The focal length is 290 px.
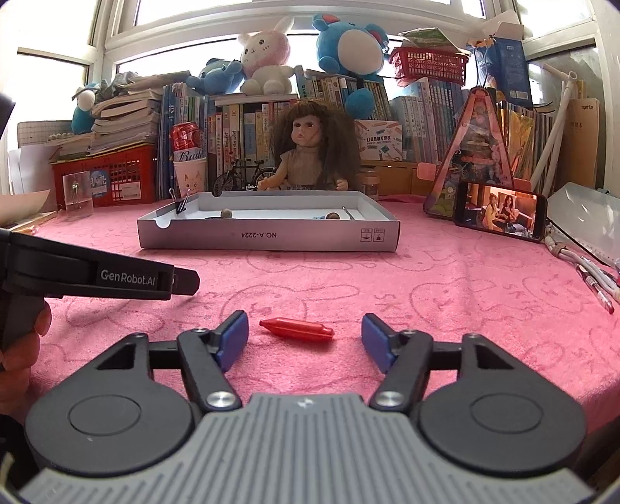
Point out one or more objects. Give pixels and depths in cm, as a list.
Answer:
- red capsule [297, 329]: 16.4 cm

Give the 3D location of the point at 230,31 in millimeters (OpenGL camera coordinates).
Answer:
(-240, 681, -705)

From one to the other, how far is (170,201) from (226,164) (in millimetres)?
166

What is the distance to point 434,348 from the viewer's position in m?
0.08

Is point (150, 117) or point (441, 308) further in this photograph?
point (150, 117)

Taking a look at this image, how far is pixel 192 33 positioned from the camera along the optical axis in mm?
702

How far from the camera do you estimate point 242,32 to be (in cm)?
70.7

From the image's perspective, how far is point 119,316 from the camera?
174 millimetres

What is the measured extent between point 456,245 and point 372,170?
0.33 metres

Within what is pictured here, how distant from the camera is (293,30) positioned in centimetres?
69.7

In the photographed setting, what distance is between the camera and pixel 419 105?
614mm

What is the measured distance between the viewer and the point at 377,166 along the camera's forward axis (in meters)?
0.64

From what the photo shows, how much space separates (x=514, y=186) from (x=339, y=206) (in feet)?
1.06

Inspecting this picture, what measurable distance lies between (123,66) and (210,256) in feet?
3.31

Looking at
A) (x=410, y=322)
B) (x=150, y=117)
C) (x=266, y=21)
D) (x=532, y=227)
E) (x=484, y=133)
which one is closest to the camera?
(x=410, y=322)

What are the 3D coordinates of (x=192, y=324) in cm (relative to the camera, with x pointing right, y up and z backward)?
(-7.5, -5.1, -17.5)

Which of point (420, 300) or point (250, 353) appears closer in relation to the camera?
point (250, 353)

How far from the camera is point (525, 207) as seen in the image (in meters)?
0.37
